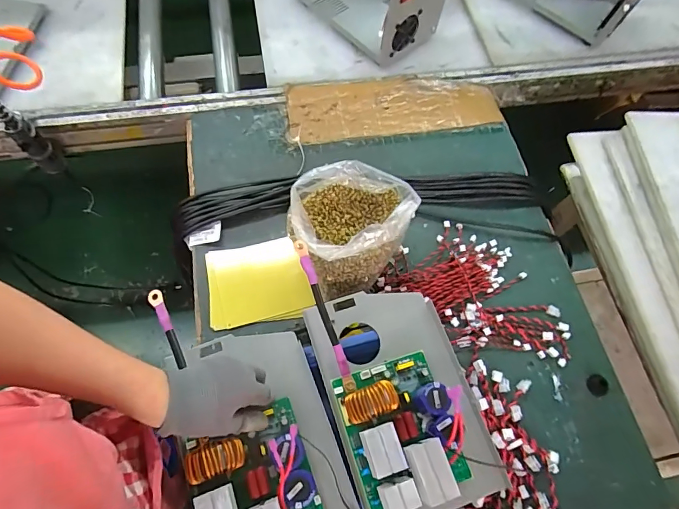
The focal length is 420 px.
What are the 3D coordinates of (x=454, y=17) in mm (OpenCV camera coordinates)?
(252, -522, 927)

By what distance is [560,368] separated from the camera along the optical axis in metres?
0.63

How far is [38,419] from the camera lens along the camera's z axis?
23.3 centimetres

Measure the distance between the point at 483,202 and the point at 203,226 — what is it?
18.85 inches

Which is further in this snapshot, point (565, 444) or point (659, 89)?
point (659, 89)

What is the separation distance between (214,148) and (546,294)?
2.032 ft

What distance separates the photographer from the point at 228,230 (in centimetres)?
69.3

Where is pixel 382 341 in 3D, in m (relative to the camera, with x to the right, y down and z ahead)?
(0.056, 0.115, 0.552)

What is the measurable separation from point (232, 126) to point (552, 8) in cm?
75.0

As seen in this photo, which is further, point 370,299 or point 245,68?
point 245,68

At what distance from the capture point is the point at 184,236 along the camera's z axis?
2.320ft

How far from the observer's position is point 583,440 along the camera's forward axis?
23.19 inches

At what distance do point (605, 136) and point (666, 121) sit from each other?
0.08m

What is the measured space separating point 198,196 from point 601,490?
727 millimetres

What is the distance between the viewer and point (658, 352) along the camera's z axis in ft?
1.87

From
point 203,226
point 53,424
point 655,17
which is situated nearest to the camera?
point 53,424

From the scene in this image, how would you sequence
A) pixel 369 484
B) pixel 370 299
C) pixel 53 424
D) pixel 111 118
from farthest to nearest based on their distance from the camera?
pixel 111 118
pixel 370 299
pixel 369 484
pixel 53 424

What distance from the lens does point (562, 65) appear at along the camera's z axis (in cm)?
87.5

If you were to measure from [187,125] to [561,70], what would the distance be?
2.499 ft

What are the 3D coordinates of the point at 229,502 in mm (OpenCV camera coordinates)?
(-104, 236, 401)

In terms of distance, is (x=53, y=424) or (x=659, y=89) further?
(x=659, y=89)

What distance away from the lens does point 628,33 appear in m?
0.91

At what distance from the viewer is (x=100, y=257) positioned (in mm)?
1443
